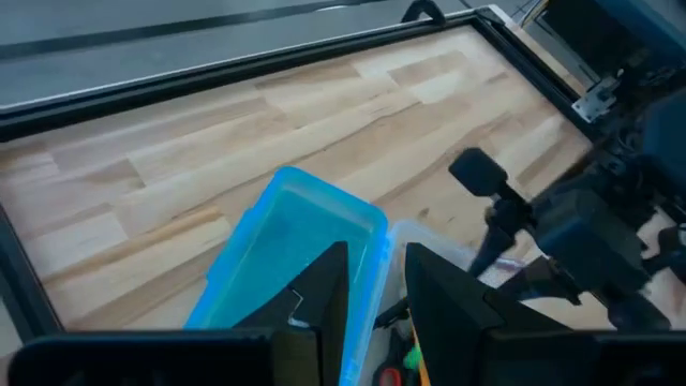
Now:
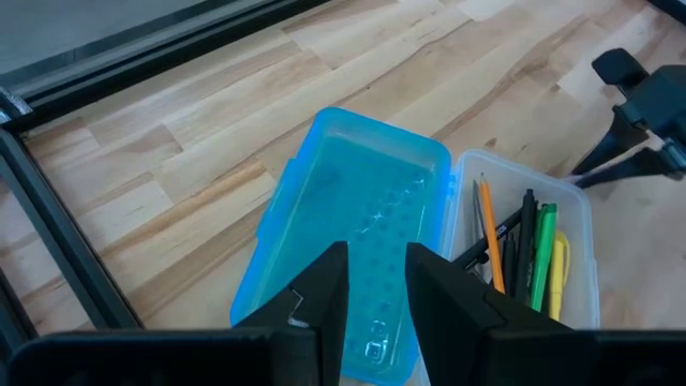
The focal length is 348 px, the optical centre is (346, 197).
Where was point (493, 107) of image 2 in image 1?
[429, 181]
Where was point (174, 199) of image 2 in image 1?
[129, 233]
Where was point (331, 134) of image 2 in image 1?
[287, 188]
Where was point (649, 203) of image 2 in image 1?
hidden
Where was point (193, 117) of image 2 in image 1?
[159, 156]
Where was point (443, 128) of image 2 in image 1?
[384, 195]
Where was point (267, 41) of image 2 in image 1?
[239, 94]
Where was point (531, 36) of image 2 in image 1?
[466, 124]
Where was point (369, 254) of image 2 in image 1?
hidden
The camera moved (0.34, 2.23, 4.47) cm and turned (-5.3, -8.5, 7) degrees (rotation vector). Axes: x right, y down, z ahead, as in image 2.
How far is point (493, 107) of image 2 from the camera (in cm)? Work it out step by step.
Same point in image 1: (429, 181)
Lens distortion: small
Without the rotation = (429, 181) rotated by (5.3, 8.5, -7) degrees = (482, 133)
Disparity in y = 133 - 107 = 26 px
Pixels from centre = 133 - 197 = -64 px
Depth = (focal length × move down - pixels from centre × move ahead) / disparity = (348 × 2.23 - (-64) × 4.47) / 26 = (776.04 - (-286.08)) / 26 = 1062.12 / 26 = 40.9 cm
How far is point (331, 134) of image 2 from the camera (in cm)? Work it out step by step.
Same point in image 1: (287, 188)
Lens distortion: small
Without the rotation = (287, 188) rotated by (5.3, 8.5, -7) degrees = (336, 160)
Disparity in y = 160 - 134 = 26 px
Pixels from centre = 160 - 197 = -37 px
Depth = (focal length × move down - pixels from centre × move ahead) / disparity = (348 × 2.23 - (-37) × 4.47) / 26 = (776.04 - (-165.39)) / 26 = 941.43 / 26 = 36.2 cm
